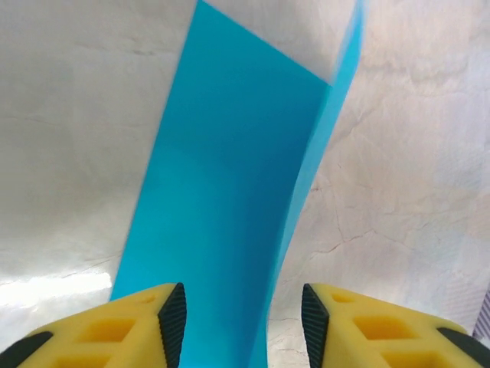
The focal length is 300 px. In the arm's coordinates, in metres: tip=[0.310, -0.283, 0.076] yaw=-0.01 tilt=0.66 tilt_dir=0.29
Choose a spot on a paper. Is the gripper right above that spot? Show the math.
Paper: at (230, 192)
Spot straight below the gripper: (166, 234)
Gap right in the image ≈ 0.035 m
Gap up in the image ≈ 0.014 m
Image right, in the arm's axes = (cos(yaw), sin(yaw)) = (cos(-0.01), sin(-0.01)) = (1.000, -0.010)
Image up, in the arm's axes = (-sin(yaw), cos(yaw)) = (0.010, 1.000)
Move = gap right * image right + gap up * image up = 0.035 * (1.000, -0.010) + 0.014 * (0.010, 1.000) = (0.035, 0.014) m
Goal = tip + move = (0.310, -0.283) + (0.035, 0.014) = (0.345, -0.269) m
Length of the move = sqrt(0.035^2 + 0.014^2) = 0.038 m
Lined up (within 0.02 m)? 0.038 >= 0.02, so no
